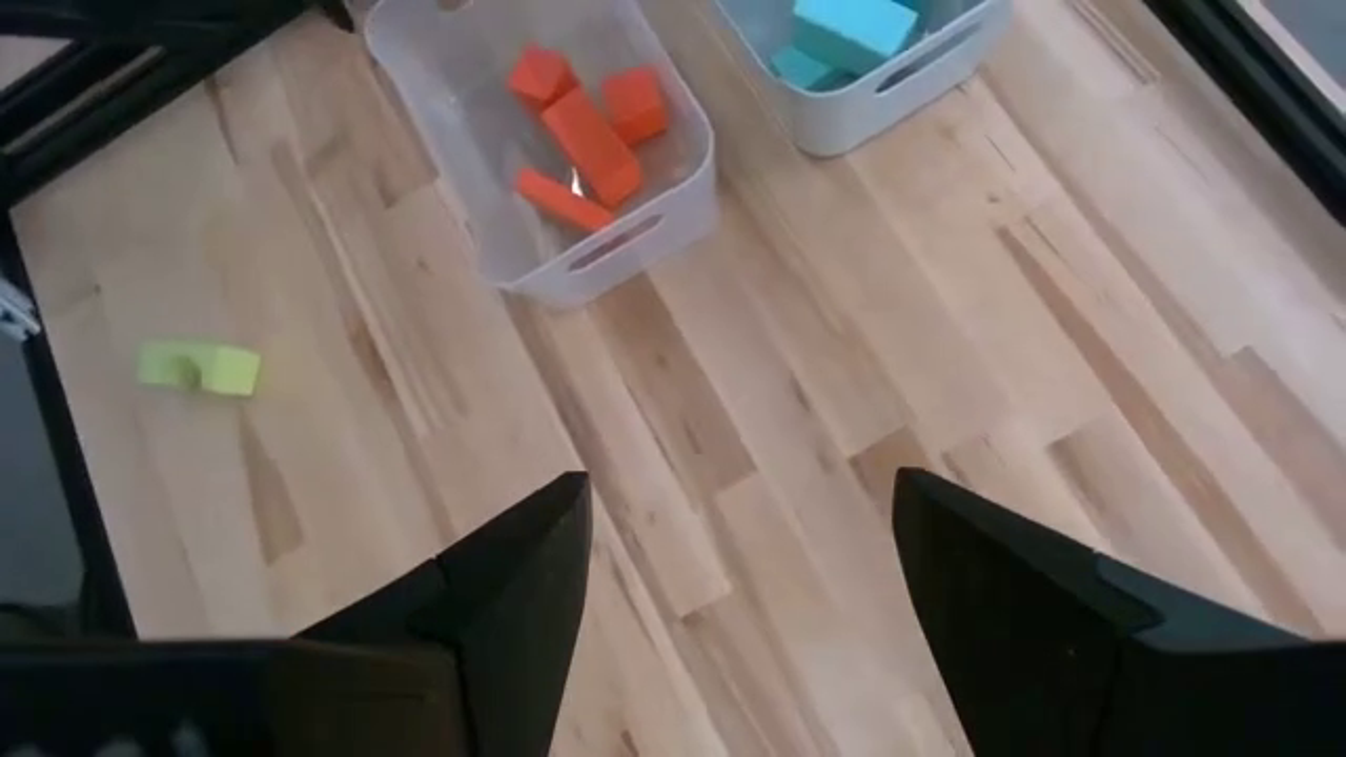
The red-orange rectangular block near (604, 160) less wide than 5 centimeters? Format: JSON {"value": true}
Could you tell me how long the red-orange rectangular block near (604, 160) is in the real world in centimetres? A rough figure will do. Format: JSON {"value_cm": 7}
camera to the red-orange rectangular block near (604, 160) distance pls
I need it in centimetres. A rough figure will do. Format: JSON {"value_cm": 39}
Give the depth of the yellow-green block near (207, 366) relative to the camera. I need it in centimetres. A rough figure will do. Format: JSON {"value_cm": 42}
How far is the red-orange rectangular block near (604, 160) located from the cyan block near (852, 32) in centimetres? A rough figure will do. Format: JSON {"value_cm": 15}
